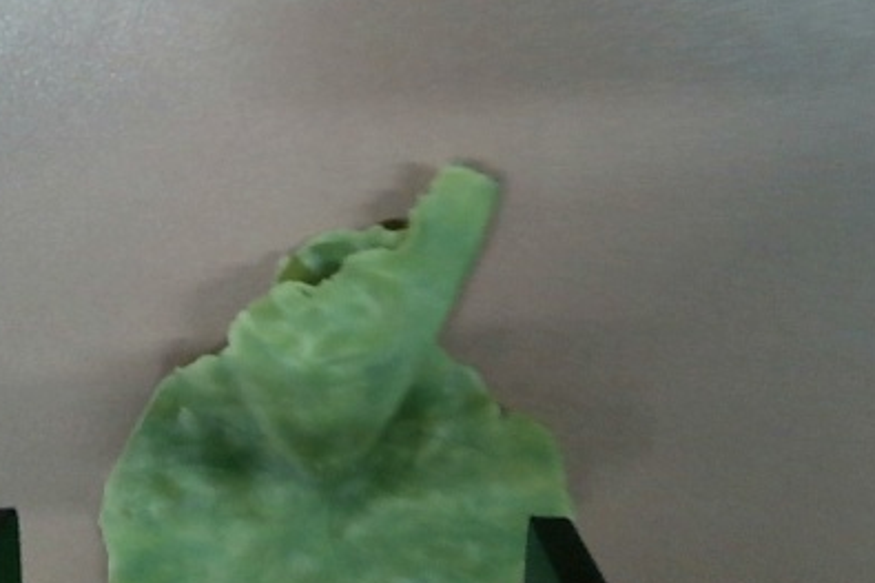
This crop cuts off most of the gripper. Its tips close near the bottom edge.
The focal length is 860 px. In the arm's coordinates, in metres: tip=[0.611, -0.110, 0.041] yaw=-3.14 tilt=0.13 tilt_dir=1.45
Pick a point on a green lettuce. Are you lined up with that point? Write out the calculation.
Green lettuce: pixel (333, 524)
Spot straight below the gripper: (286, 468)
Gap right in the image ≈ 0.011 m
Gap up in the image ≈ -0.015 m
Image right, in the arm's axes = (cos(yaw), sin(yaw)) = (cos(-3.14), sin(-3.14)) = (-1.000, -0.002)
Image up, in the arm's axes = (-sin(yaw), cos(yaw)) = (0.002, -1.000)
Move = gap right · image right + gap up · image up = 0.011 · (-1.000, -0.002) + (-0.015) · (0.002, -1.000) = (-0.011, 0.015) m
Target = tip + move = (0.611, -0.110) + (-0.011, 0.015) = (0.600, -0.095) m
Length of the move = √((-0.011)² + 0.015²) = 0.019 m
Lined up (within 0.02 m)? 0.019 < 0.02, so yes
